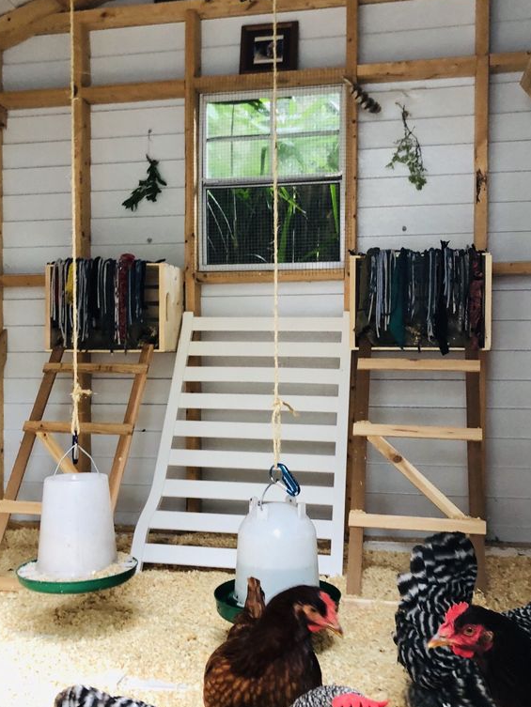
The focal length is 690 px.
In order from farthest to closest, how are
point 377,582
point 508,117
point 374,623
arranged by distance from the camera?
point 508,117
point 377,582
point 374,623

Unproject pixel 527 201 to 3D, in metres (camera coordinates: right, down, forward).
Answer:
(1.67, -0.97, 4.52)

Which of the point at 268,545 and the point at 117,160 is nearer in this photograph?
the point at 268,545

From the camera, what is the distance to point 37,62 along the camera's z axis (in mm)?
5077

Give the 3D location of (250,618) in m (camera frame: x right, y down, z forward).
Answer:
(-0.05, 0.83, 2.14)

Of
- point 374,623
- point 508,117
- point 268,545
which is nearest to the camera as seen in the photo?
point 268,545

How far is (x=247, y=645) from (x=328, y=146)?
3.59 m

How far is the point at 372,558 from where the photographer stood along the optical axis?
432 cm

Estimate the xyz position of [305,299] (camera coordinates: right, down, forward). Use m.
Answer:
(0.27, -0.36, 4.75)

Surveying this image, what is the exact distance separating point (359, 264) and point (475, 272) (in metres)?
0.66

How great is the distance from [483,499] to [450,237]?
5.67 feet

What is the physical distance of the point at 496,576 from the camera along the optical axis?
388 cm

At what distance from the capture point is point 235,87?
4.75m

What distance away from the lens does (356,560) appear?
144 inches

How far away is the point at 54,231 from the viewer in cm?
503

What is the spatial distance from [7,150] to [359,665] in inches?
168

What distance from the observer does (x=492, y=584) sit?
12.3ft

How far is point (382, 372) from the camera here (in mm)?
4646

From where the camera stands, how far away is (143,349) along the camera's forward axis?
14.3 ft

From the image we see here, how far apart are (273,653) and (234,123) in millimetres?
3830

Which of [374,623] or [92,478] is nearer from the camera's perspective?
[92,478]

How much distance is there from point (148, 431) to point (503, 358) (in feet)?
8.03

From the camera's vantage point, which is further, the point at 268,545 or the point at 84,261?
the point at 84,261
